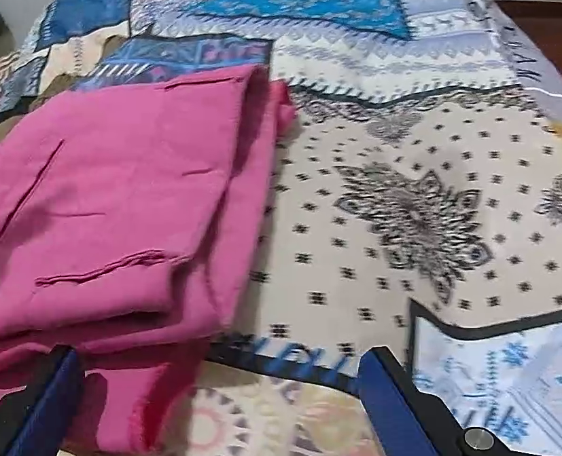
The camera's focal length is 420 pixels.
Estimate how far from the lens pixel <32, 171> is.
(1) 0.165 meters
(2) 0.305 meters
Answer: (1) 0.165 meters
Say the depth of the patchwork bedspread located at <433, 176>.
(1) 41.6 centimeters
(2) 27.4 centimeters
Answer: (2) 27.4 centimeters
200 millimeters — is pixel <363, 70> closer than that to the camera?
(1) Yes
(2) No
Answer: (2) No
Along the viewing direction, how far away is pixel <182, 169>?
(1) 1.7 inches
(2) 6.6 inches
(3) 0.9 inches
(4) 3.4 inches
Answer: (2) 6.6 inches
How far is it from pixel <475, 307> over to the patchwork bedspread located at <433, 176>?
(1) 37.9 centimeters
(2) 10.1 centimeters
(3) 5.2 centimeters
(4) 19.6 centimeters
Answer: (2) 10.1 centimeters
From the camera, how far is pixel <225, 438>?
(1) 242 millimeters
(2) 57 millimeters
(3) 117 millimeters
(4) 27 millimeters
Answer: (3) 117 millimeters
